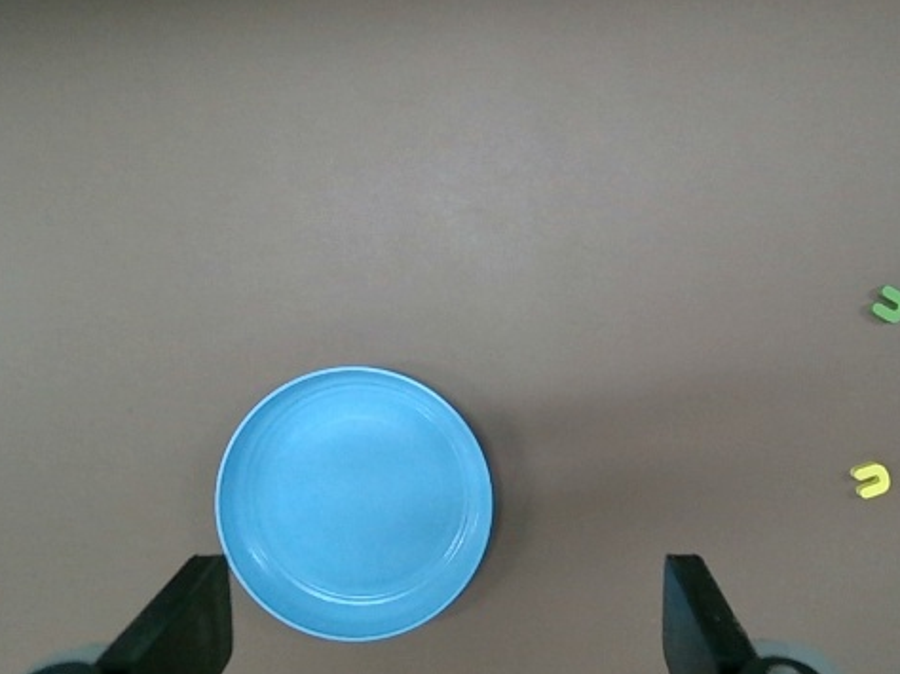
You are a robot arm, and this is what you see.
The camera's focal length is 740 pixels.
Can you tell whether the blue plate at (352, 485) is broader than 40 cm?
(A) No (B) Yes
A
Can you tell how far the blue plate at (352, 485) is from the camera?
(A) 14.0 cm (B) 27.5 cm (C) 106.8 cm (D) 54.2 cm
D
